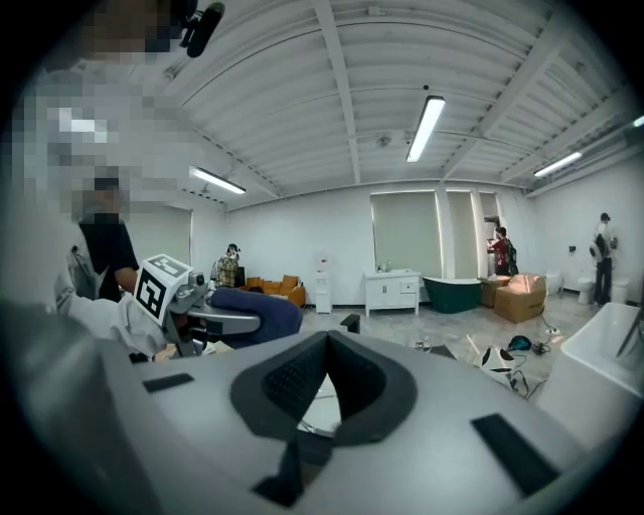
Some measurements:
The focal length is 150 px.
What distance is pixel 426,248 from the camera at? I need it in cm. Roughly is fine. 286 centimeters.
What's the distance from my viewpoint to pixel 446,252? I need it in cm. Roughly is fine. 271 centimeters.
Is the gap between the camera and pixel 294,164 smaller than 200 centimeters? No.
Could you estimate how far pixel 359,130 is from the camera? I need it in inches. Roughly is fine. 64 inches.
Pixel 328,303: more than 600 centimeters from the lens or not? No.
